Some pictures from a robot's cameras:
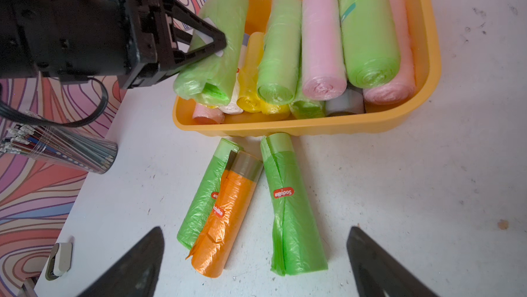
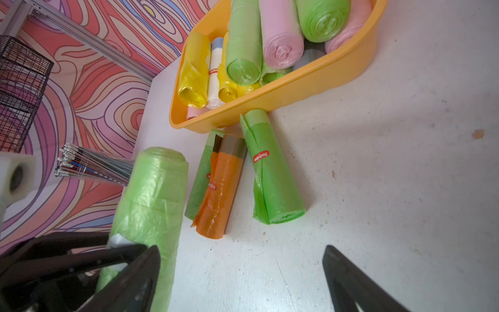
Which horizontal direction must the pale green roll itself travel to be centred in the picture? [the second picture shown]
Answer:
Right
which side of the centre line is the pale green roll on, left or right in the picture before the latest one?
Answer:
Right
